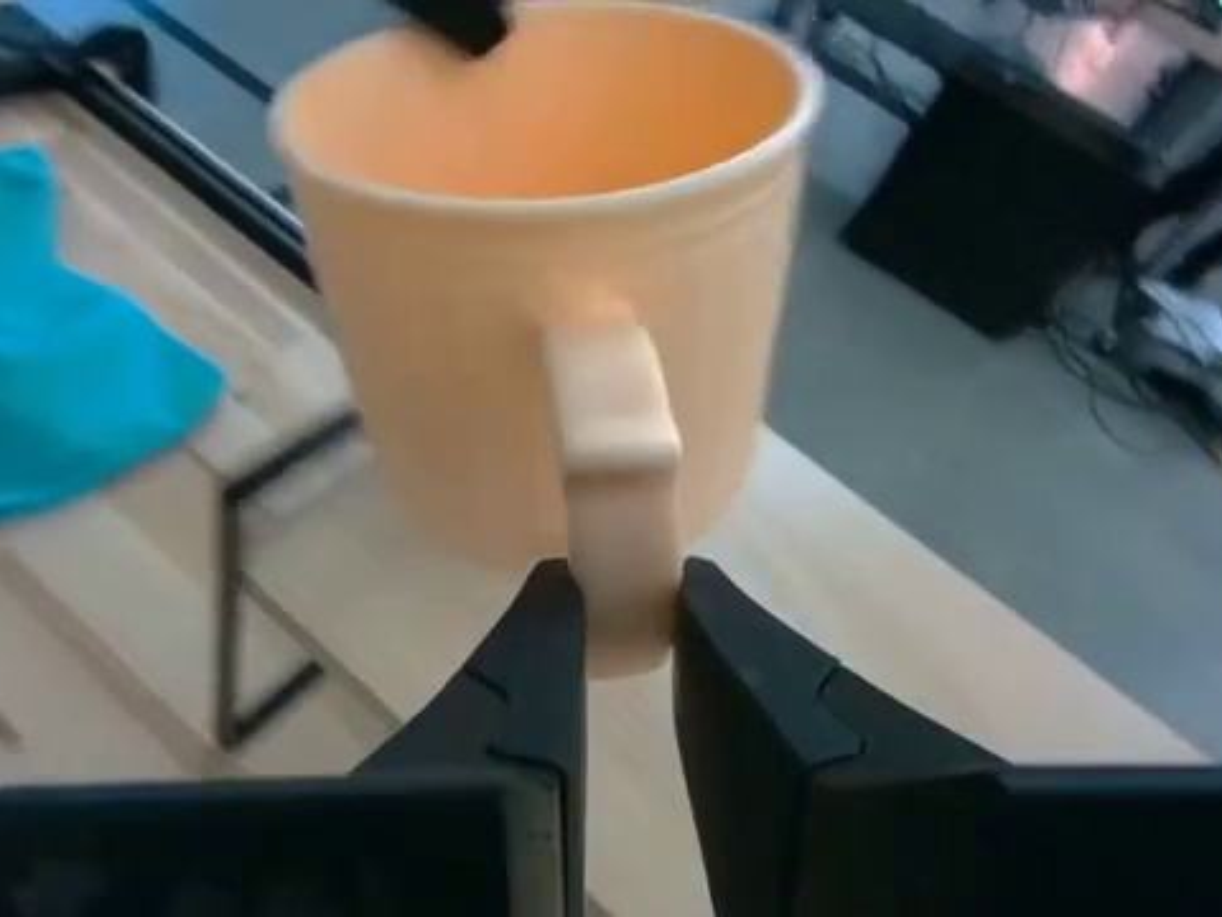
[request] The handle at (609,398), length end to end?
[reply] 45 mm
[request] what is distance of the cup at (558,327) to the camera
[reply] 110 mm
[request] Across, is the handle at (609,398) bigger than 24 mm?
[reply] no
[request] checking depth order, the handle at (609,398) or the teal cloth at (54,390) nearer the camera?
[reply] the handle
